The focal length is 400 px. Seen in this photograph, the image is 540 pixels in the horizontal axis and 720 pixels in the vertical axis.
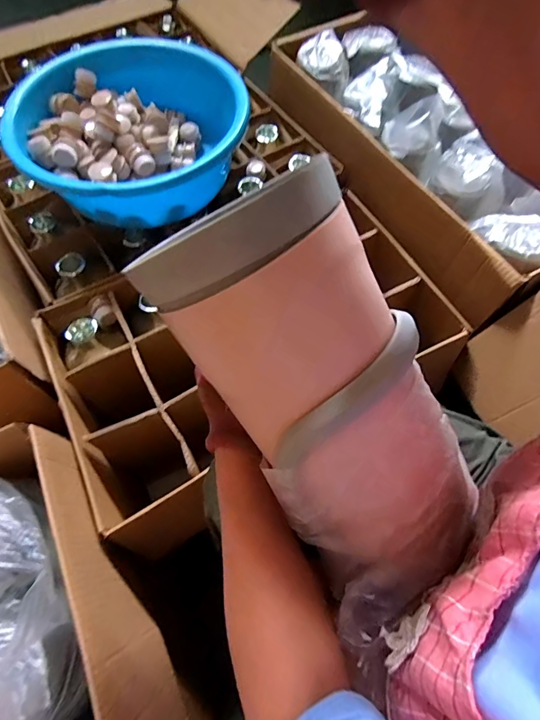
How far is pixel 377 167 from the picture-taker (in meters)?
0.707

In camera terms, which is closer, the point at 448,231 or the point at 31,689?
the point at 31,689

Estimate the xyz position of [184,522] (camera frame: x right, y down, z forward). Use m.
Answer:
(-0.114, 0.219, 0.546)

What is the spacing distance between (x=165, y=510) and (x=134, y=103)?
70.3cm

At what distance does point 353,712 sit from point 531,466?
18.9 centimetres

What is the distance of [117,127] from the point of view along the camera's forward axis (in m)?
0.663

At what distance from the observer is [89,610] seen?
0.408m

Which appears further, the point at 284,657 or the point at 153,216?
the point at 153,216

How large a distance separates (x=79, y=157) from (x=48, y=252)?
0.600ft

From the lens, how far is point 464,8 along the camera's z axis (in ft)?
0.568

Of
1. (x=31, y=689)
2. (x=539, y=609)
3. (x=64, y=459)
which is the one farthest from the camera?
(x=64, y=459)

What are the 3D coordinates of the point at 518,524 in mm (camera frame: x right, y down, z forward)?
(137, 90, 221)

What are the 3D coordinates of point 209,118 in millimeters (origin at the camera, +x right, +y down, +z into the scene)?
(-116, -469, 765)

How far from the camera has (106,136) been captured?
2.176 feet

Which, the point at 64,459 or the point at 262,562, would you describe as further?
the point at 64,459

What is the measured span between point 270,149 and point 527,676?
891 millimetres

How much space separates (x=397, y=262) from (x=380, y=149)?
0.211 meters

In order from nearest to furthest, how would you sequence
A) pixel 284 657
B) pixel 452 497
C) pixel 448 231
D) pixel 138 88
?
pixel 284 657 < pixel 452 497 < pixel 448 231 < pixel 138 88

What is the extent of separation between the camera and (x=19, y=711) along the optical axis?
0.346 metres

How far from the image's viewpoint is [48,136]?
653 mm

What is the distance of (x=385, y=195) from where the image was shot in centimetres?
72.1

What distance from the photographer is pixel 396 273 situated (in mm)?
665

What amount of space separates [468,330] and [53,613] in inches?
25.34
